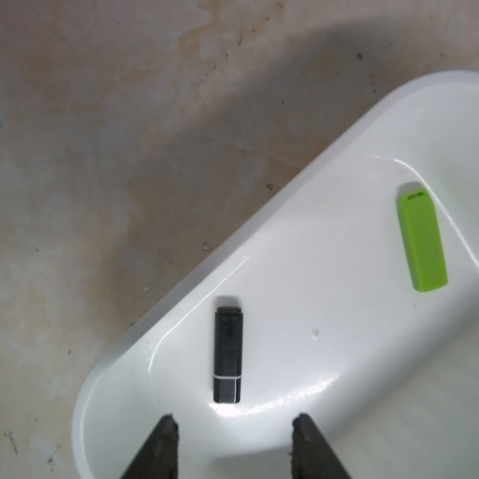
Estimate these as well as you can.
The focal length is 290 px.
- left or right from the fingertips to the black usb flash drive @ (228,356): Left.
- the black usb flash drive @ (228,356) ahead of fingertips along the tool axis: 7.3 centimetres.
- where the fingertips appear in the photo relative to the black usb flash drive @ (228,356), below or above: Below.
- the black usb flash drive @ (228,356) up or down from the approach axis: Down.
